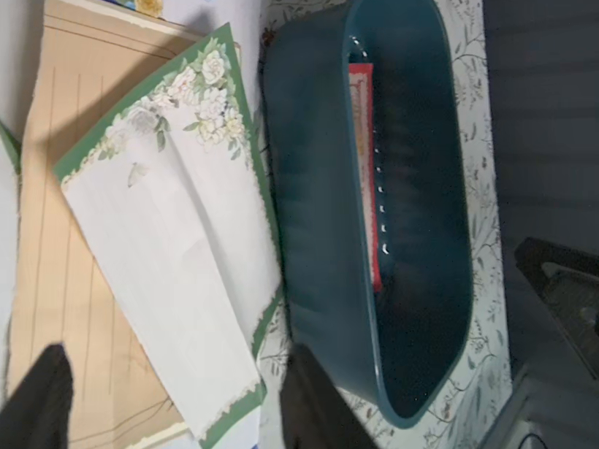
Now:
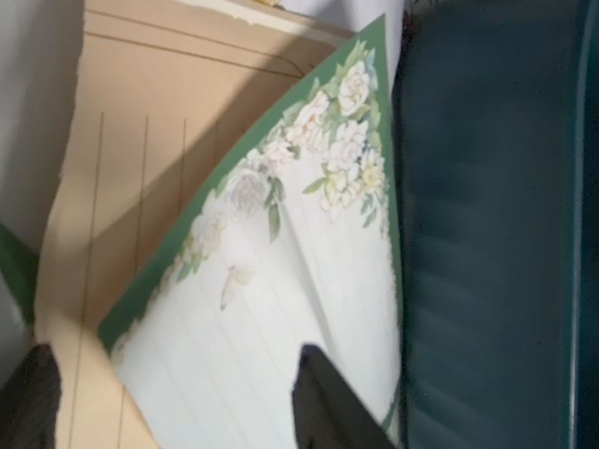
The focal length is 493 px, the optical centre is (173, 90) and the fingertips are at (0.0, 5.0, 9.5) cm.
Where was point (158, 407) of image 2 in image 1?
[91, 230]
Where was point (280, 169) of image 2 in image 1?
[165, 112]
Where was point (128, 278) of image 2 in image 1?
[68, 150]
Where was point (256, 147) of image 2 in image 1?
[146, 96]
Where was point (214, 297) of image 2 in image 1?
[123, 178]
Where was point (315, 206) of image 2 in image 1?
[193, 140]
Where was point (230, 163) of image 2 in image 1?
[129, 101]
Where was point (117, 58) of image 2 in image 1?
[62, 40]
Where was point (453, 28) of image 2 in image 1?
[289, 35]
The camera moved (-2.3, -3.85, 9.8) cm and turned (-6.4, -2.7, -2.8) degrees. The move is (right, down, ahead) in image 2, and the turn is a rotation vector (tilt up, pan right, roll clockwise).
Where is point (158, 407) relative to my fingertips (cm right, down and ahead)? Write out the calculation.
Match in image 1: (91, 230)
Lens distortion: small
With the camera's turn undone = (91, 230) rotated by (6.4, 2.7, 2.8) degrees = (111, 168)
Parallax in y = 168 - 407 = -239 px
Pixels from centre = 168 - 90 = 78 px
Depth = (focal length × move down - pixels from centre × move ahead) / parallax = (493 × (-3.85) - 78 × 9.8) / (-239) = (-1898.05 - 764.4) / (-239) = -2662.45 / (-239) = 11.1 cm
Right of the camera ≈ -0.3 cm
Down from the camera ≈ 6.7 cm
From the fingertips = (right, down, depth) - fingertips = (-0.3, 6.7, 11.1) - (0.0, 5.0, 9.5) = (-0.3, 1.7, 1.6) cm
Would the fingertips close on that exact spot? no
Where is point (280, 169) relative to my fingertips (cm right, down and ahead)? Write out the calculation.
Match in image 1: (165, 112)
Lens distortion: small
With the camera's turn undone = (165, 112) rotated by (6.4, 2.7, 2.8) degrees = (189, 57)
Parallax in y = 57 - 169 = -112 px
Pixels from centre = 57 - 90 = -33 px
Depth = (focal length × move down - pixels from centre × move ahead) / parallax = (493 × (-3.85) - (-33) × 9.8) / (-112) = (-1898.05 - (-323.4)) / (-112) = -1574.65 / (-112) = 14.1 cm
Right of the camera ≈ 3.1 cm
Down from the camera ≈ 2.1 cm
From the fingertips = (right, down, depth) - fingertips = (3.1, 2.1, 14.1) - (0.0, 5.0, 9.5) = (3.1, -2.9, 4.6) cm
Would the fingertips close on that exact spot? no
